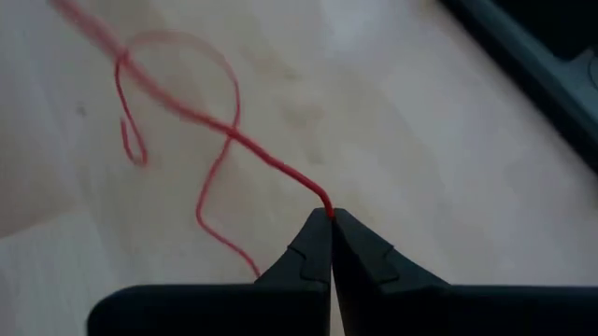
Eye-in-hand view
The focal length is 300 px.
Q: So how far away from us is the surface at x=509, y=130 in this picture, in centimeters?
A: 25.2 centimeters
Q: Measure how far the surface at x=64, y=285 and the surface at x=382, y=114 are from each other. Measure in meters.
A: 0.223 meters
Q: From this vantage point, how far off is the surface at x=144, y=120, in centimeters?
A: 19.3 centimeters
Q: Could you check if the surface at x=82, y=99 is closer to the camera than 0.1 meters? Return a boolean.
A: False
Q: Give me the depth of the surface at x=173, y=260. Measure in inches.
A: 6.5 inches
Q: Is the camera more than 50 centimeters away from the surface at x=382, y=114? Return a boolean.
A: False
